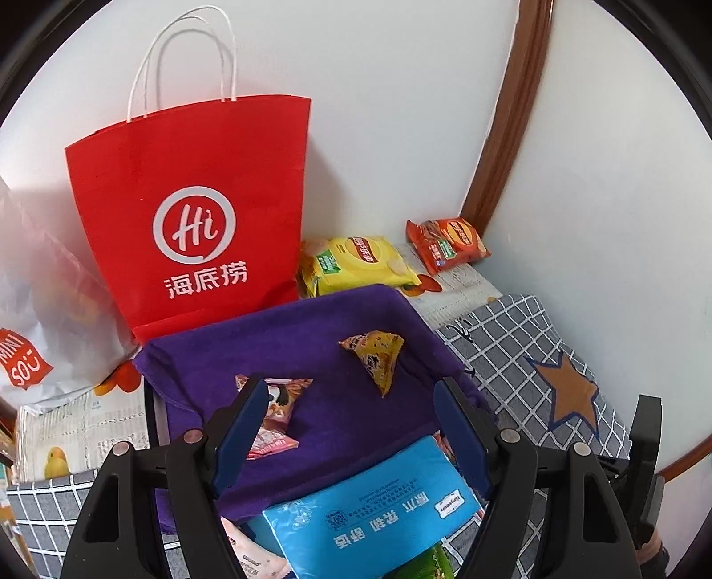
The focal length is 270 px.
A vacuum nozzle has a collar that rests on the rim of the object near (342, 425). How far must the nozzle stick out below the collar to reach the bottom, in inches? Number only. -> 1.3
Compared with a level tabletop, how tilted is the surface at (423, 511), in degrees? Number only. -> 6
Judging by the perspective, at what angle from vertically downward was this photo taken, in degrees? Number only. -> 52
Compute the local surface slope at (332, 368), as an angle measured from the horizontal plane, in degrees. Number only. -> 2
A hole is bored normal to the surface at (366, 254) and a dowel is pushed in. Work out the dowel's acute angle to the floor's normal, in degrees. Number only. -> 16
